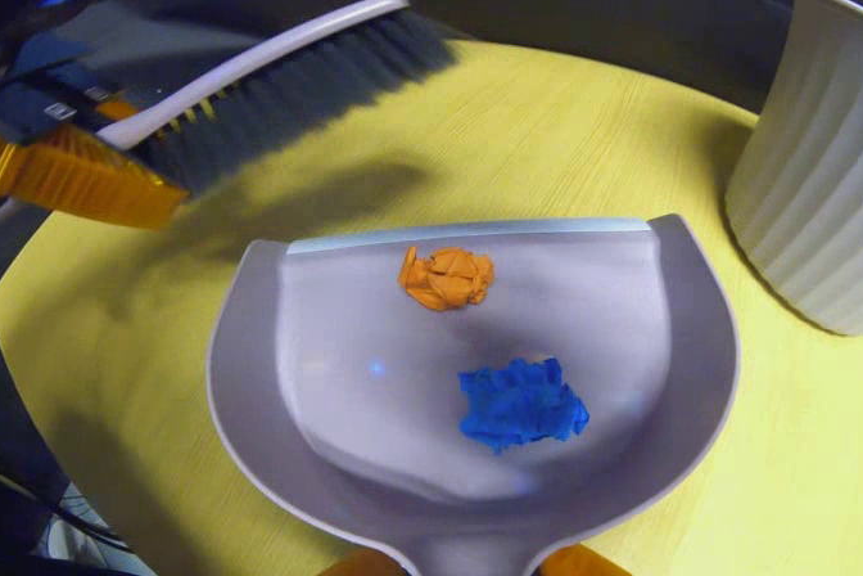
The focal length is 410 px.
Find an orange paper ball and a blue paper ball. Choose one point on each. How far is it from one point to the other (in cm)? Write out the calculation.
Orange paper ball: pixel (446, 277), depth ≈ 17.0 cm
Blue paper ball: pixel (523, 404), depth ≈ 15.3 cm
Offset across the image ≈ 6.6 cm
Depth offset = 17.0 − 15.3 = 1.7 cm
Straight-line distance = √(offset across the image² + depth offset²) = √(6.6² + 1.7²) = 6.8 cm
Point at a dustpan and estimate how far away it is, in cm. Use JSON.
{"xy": [374, 435], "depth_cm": 16.2}
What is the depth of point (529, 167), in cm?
24.8
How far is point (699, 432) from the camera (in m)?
0.117
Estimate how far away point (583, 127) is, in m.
0.266
